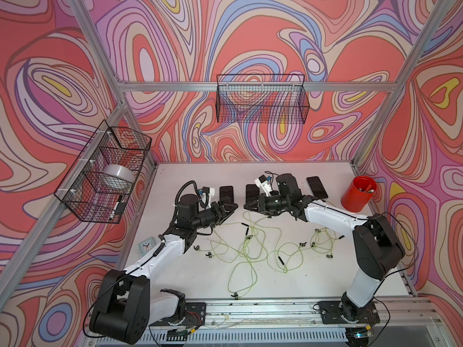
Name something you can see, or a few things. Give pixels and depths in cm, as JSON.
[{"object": "green earphone cable", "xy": [240, 295], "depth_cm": 79.6}, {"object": "white tape roll in basket", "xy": [121, 171], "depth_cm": 75.3}, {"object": "red cylindrical cup", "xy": [361, 189], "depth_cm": 101.3}]
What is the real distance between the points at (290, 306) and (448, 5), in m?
1.148
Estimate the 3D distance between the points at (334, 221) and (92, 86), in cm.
94.7
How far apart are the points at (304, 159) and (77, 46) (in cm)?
111.4
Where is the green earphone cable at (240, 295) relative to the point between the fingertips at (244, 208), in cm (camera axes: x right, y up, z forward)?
-1.7, -32.3, -3.7
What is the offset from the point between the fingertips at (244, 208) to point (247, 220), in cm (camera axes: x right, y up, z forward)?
1.1, -7.3, 14.3
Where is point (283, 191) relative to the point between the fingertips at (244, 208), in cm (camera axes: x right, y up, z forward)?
13.2, 7.0, -10.6
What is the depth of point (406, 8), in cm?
72.6
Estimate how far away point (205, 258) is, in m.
0.882
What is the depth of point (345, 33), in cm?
78.7
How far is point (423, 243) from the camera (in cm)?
79.0
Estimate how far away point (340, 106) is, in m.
1.013
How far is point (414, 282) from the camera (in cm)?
85.2
